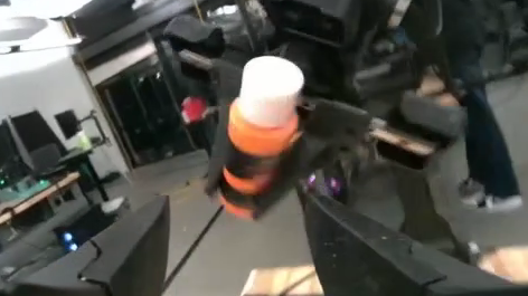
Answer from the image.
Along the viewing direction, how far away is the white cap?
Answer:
~15.5 cm
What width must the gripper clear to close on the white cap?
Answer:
~2.4 cm
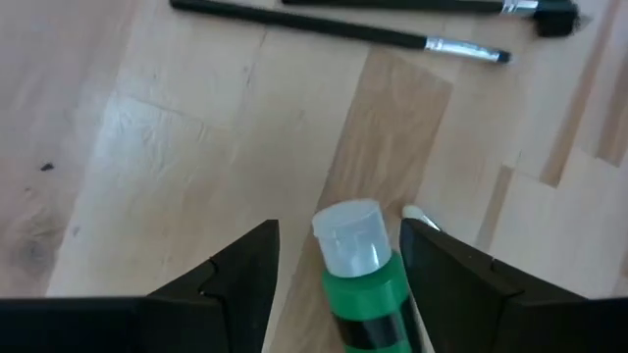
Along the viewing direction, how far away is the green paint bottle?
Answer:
~11.2 cm
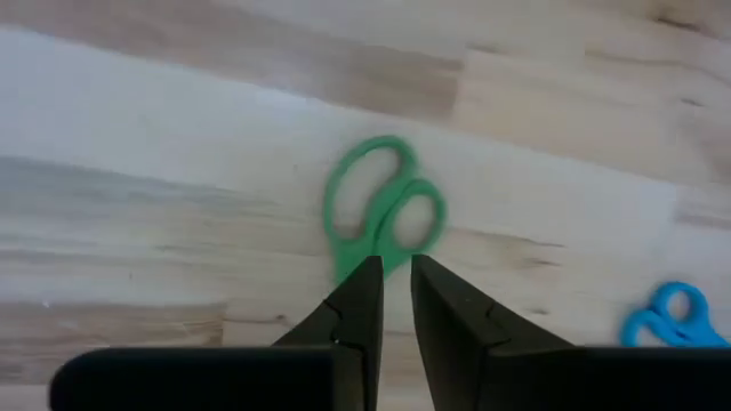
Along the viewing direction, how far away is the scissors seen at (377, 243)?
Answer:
~16.3 cm
